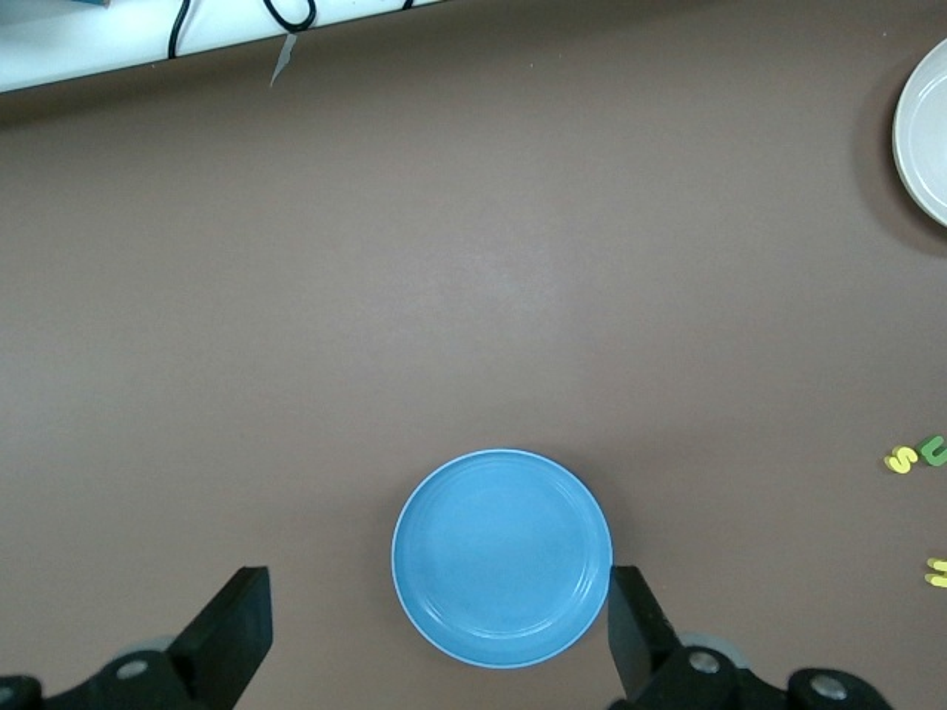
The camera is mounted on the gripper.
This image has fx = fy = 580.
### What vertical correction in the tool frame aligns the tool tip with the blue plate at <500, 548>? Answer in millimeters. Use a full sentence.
In the gripper's frame, the vertical correction needed to align with the blue plate at <500, 548> is 142 mm down.

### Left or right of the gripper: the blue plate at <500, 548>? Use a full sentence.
Measured against the claw, the blue plate at <500, 548> lies right.

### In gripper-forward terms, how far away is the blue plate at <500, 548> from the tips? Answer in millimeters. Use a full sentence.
The axial distance from the jaws to the blue plate at <500, 548> is 355 mm.

